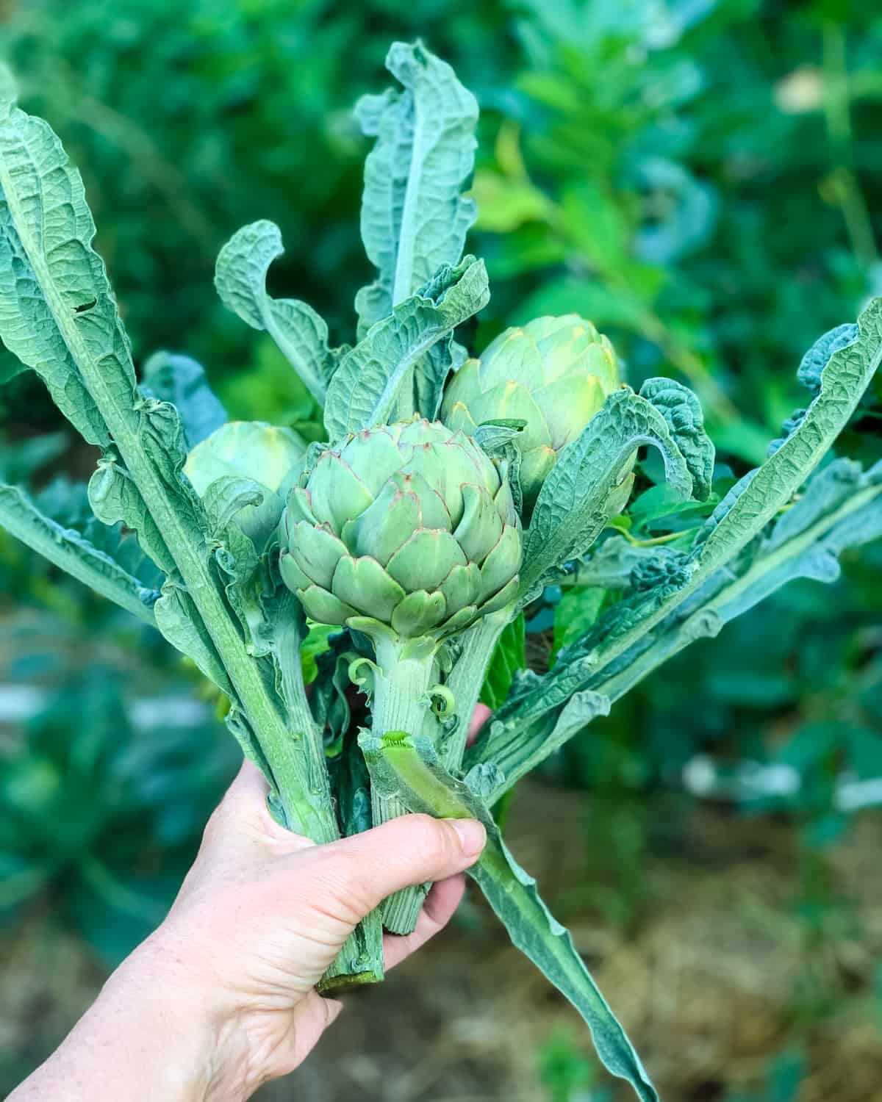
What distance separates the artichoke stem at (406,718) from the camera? 0.641 m
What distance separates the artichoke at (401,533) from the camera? 0.597 m
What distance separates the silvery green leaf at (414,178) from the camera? 0.711 m
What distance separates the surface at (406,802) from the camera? 0.658 m
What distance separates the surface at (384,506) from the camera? 0.597 m
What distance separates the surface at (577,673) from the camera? 0.659 m
